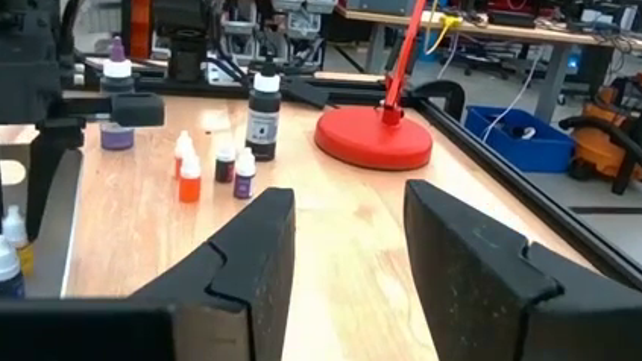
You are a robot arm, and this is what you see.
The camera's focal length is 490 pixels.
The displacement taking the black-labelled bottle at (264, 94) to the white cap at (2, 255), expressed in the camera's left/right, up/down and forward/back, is 0.141 m to the left, 0.107 m down and 0.229 m back.
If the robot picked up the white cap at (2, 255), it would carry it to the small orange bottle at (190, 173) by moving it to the right in the frame.
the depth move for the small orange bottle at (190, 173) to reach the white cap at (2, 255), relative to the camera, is closer
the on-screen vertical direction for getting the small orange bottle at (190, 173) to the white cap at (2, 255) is down
